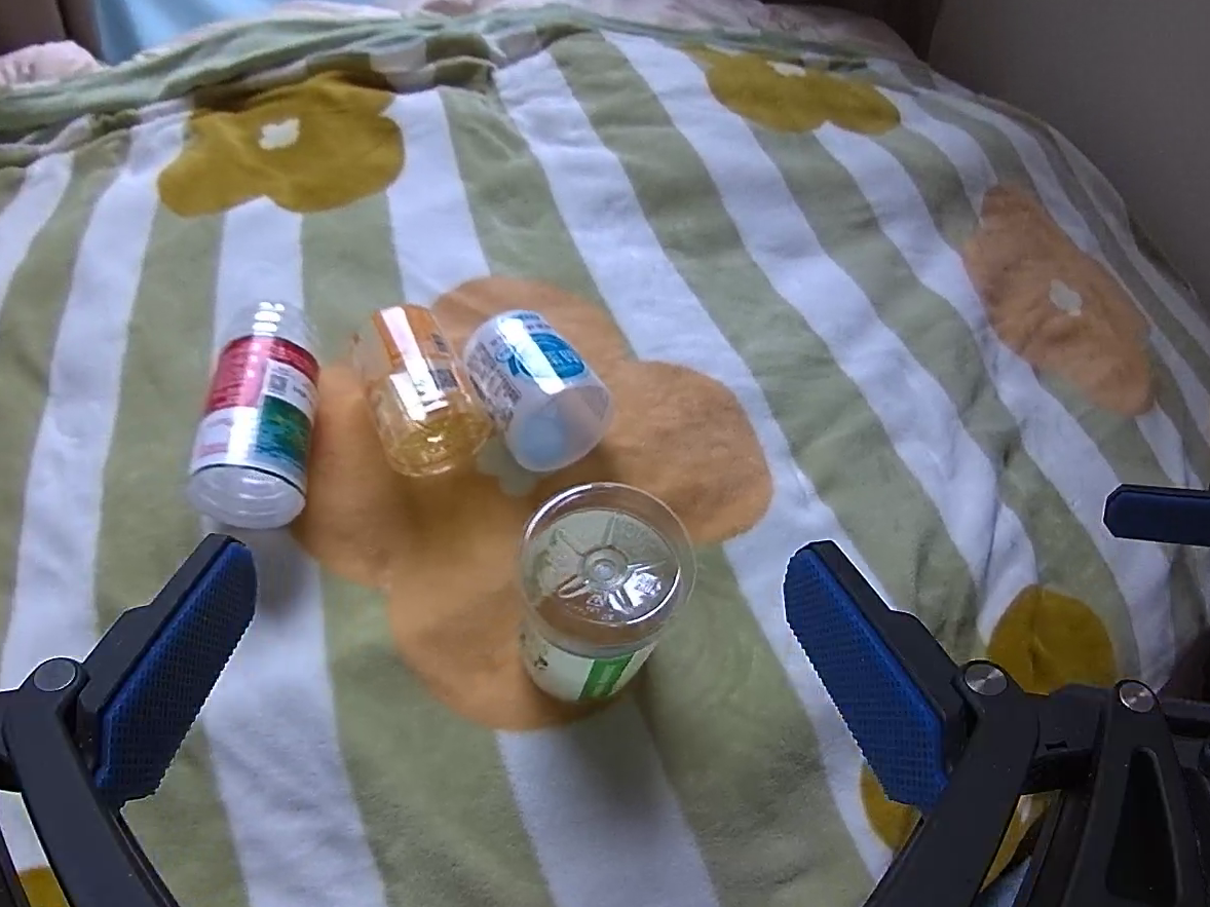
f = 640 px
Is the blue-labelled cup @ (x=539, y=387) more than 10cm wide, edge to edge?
no

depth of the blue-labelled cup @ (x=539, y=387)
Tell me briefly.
Close to 31.8cm.

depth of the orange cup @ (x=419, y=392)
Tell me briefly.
Looks like 32.3cm.

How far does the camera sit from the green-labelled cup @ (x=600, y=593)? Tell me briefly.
It's roughly 20.4cm from the lens.

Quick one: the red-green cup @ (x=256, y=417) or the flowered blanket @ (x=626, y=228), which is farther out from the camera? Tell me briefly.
The flowered blanket is deeper.

